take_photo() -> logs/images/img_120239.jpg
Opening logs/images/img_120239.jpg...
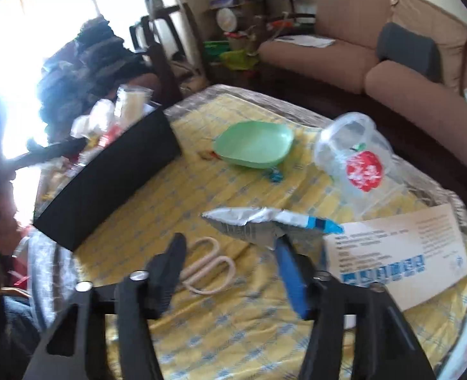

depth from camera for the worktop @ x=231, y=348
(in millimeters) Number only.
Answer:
179
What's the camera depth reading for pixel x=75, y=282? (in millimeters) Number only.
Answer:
258
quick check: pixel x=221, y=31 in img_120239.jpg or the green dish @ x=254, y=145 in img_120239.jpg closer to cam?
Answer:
green dish @ x=254, y=145 in img_120239.jpg
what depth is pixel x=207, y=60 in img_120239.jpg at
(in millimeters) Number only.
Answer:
1218
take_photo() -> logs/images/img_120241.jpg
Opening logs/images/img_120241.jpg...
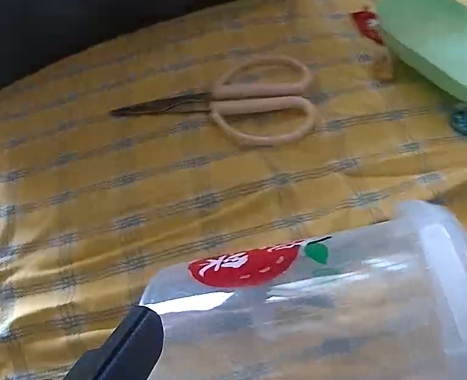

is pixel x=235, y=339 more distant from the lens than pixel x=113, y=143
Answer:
No.
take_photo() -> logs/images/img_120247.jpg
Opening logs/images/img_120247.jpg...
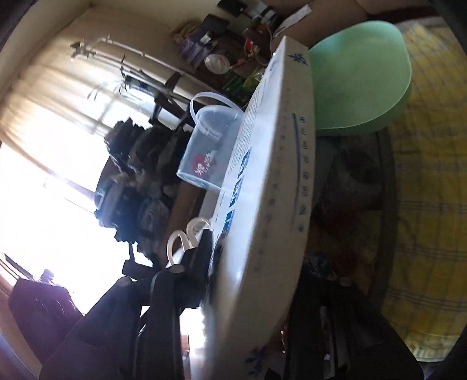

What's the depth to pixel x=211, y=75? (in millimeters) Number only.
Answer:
1422
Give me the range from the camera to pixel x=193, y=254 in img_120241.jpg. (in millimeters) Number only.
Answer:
215
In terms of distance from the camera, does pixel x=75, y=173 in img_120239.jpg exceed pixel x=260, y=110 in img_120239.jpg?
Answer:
No.
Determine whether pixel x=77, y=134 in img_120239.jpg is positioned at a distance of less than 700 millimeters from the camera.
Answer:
Yes.
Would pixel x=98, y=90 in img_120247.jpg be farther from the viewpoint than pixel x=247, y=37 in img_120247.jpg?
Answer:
Yes.
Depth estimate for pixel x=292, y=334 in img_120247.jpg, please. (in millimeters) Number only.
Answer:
42
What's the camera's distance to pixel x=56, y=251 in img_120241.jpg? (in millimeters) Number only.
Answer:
223
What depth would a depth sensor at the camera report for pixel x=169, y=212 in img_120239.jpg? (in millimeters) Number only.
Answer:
315
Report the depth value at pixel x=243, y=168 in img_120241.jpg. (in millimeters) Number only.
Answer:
236
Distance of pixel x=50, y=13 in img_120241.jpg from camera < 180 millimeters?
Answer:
No.
